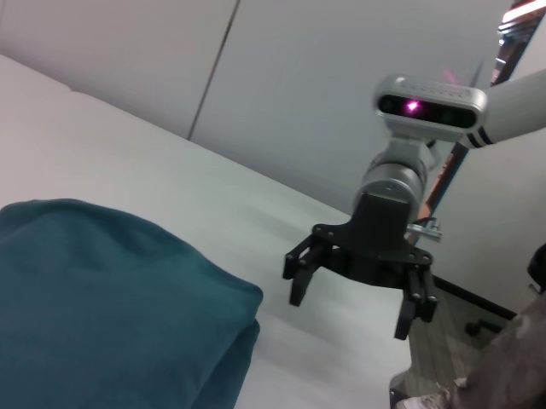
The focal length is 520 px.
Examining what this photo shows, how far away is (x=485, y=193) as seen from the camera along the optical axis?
2.472 metres

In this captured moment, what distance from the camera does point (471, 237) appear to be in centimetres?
254.2

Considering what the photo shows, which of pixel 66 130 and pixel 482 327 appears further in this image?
pixel 482 327

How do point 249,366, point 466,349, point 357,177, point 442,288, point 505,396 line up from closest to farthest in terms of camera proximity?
point 249,366 → point 357,177 → point 505,396 → point 466,349 → point 442,288

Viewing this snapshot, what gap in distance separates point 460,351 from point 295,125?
1.611m

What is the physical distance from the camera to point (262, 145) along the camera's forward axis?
87.3cm

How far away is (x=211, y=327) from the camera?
349 millimetres

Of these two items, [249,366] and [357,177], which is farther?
[357,177]

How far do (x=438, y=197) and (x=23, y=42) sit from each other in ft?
6.816

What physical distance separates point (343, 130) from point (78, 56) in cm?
46.4

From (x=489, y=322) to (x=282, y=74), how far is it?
1.968m

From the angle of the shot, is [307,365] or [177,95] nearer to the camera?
[307,365]

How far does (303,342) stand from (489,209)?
2.296m

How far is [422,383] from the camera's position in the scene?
1.763 m

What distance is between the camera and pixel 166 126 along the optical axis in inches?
35.03

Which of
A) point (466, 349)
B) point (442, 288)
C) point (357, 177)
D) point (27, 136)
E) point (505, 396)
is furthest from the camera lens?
point (442, 288)

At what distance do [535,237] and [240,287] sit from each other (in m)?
2.441

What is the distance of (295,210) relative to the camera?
0.761 metres

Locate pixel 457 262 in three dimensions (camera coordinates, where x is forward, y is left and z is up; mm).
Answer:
(2589, -940, -266)

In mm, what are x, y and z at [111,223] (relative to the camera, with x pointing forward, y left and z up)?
(400, 120, -12)

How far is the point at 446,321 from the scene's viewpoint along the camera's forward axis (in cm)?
232.4

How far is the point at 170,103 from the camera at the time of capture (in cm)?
88.1

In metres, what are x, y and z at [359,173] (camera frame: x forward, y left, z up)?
(0.858, -0.152, 0.058)
